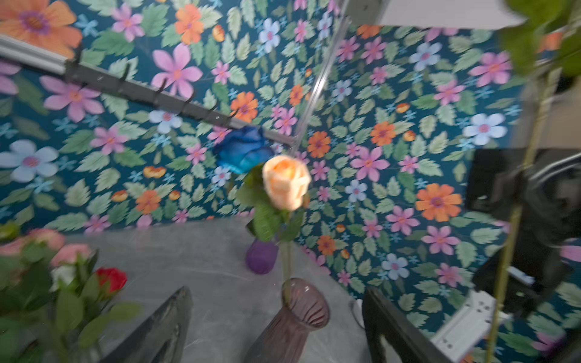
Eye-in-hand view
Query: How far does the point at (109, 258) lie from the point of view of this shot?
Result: 20.7 inches
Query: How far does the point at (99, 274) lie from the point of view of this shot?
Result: 17.2 inches
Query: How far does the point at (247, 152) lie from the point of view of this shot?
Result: 8.7 inches
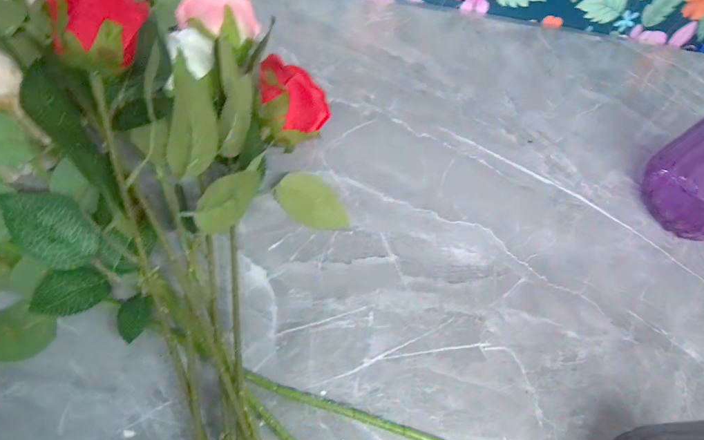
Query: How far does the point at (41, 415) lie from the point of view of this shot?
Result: 10.8 inches
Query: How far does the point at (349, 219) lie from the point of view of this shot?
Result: 14.9 inches
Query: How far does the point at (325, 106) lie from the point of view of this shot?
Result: 15.6 inches
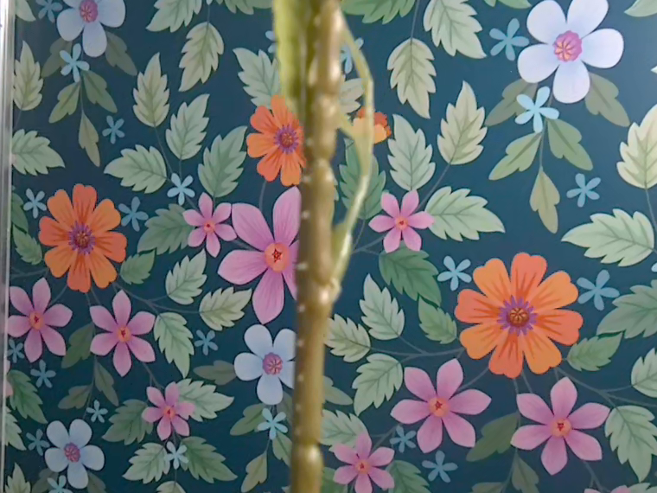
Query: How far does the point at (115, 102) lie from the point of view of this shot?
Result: 26.1 inches
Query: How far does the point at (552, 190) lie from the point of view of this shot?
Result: 22.8 inches
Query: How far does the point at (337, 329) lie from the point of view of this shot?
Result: 25.4 inches
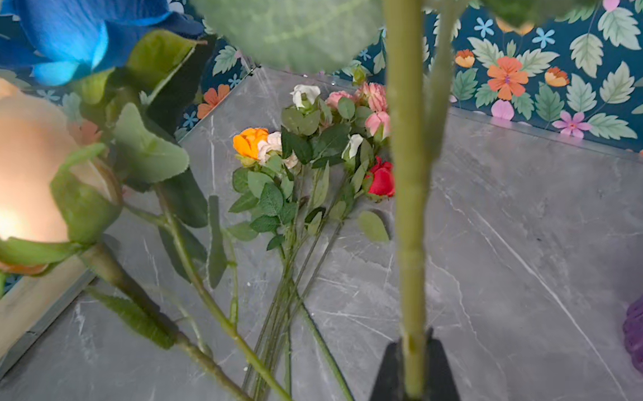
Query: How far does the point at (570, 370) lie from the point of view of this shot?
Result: 16.1 inches
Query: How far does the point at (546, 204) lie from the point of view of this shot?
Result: 20.4 inches
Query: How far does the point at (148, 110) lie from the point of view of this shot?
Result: 6.2 inches
